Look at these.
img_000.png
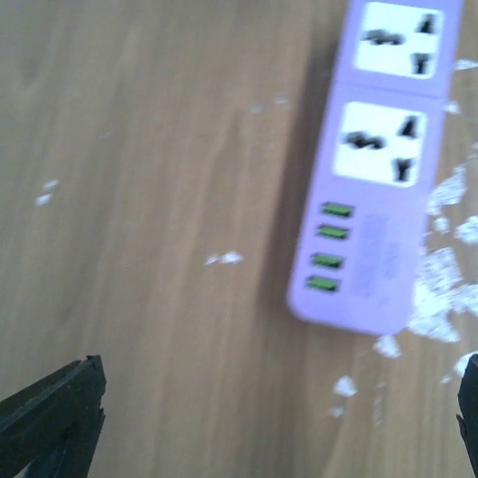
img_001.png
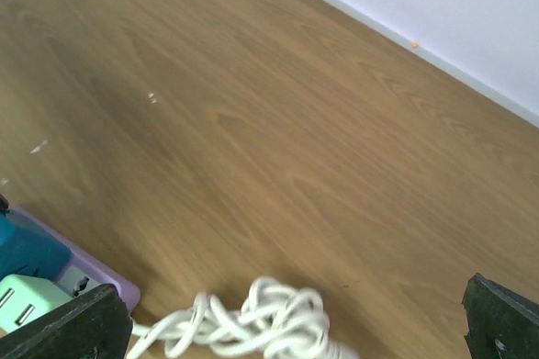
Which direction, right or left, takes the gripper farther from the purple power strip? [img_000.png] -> left
